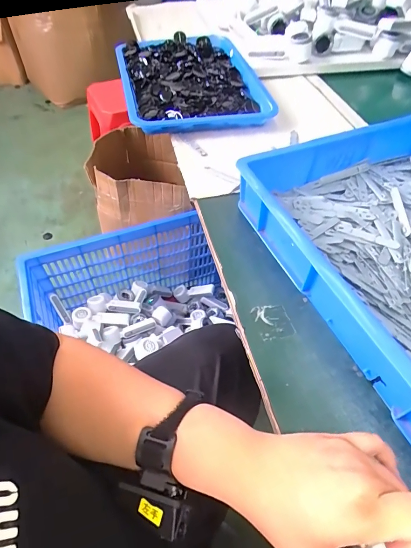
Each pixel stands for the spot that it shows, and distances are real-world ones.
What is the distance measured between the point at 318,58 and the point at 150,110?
51.5 centimetres

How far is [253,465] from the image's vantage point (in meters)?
0.263

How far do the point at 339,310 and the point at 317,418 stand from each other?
0.133 meters

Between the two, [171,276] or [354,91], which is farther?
[171,276]

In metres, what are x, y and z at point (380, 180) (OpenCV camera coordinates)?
(0.307, -0.164, 0.582)

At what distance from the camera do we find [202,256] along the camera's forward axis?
4.027ft

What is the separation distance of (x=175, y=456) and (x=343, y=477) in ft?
0.435

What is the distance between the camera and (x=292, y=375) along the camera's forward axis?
0.400 meters

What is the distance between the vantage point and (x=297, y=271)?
1.519 ft

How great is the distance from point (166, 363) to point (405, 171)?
563 millimetres

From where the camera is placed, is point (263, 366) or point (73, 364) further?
point (263, 366)

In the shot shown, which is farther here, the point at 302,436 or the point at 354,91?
the point at 354,91

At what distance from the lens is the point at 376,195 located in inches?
22.13

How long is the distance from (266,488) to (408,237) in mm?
432

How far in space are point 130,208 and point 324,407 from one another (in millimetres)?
945

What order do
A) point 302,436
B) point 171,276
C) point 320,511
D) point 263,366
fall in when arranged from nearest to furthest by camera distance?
1. point 320,511
2. point 302,436
3. point 263,366
4. point 171,276

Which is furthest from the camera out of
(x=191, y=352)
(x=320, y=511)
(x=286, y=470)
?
(x=191, y=352)

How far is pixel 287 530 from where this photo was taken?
23.7 centimetres

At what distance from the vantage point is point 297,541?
235 mm

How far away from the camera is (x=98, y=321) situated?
102.4cm

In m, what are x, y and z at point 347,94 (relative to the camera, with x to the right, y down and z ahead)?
(0.437, -0.554, 1.022)

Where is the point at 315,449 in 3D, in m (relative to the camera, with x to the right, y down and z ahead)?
(0.090, 0.144, 0.272)

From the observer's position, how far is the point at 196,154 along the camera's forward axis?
2.194ft
